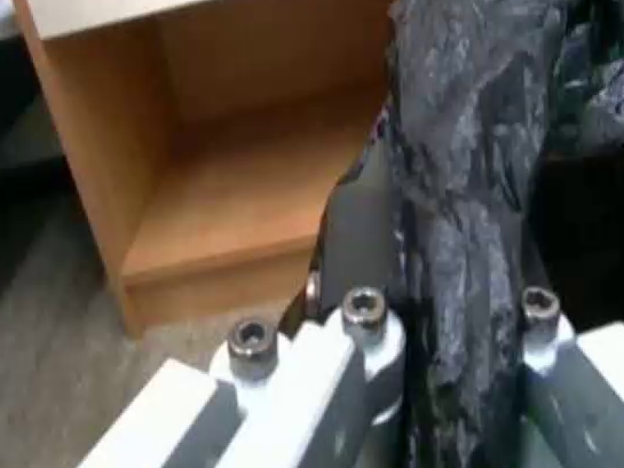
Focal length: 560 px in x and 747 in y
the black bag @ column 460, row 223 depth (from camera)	0.100 m.
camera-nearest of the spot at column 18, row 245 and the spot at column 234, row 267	The spot at column 234, row 267.
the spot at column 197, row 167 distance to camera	0.771 m.
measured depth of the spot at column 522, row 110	0.106 m.
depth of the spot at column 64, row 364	0.667 m.
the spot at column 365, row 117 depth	0.764 m.
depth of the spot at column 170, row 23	0.813 m.
